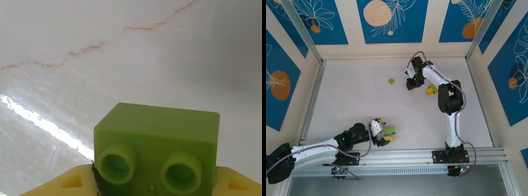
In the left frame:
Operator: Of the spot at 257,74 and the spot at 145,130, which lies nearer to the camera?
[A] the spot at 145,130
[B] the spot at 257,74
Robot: A
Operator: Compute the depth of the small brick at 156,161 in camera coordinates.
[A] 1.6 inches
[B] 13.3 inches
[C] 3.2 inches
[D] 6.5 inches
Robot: C
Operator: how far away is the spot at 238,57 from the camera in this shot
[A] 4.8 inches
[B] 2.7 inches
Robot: A
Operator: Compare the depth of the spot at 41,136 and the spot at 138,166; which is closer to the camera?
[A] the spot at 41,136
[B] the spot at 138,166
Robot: B
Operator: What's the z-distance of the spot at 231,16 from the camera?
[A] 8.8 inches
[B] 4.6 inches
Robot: B
